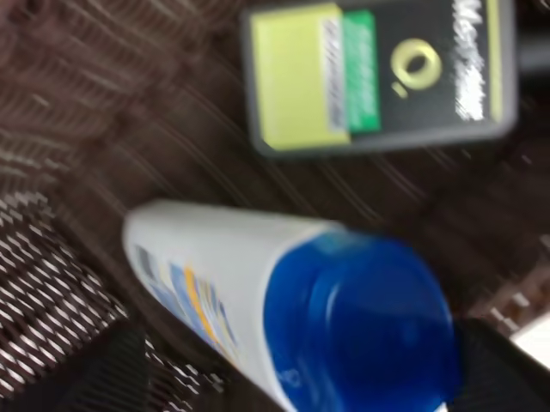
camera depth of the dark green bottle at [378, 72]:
19.2 cm
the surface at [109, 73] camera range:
21.7 cm
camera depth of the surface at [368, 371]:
9.6 cm
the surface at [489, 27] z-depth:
18.7 cm
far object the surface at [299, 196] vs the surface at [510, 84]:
the surface at [299, 196]
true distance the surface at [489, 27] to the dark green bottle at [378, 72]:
4.1 cm
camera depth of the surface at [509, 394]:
8.8 cm
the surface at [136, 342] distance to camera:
10.9 cm
